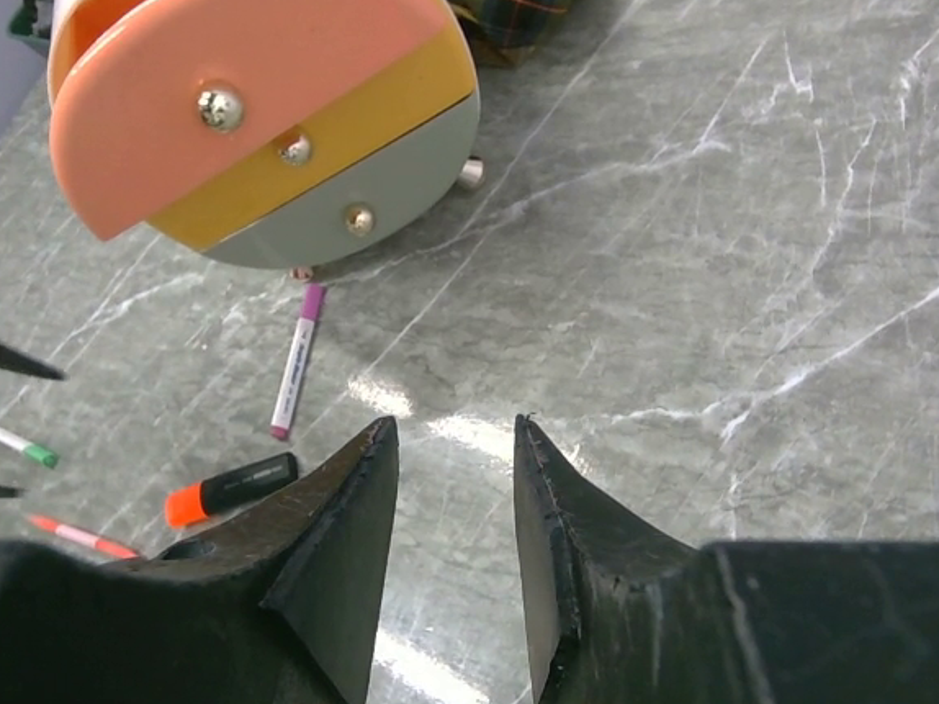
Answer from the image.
The depth at the pink-capped marker located at (311, 293) is 19.9in.
The left/right gap between the gripper fingers and the pink-capped marker located at (311, 293) measures 4.9in left.
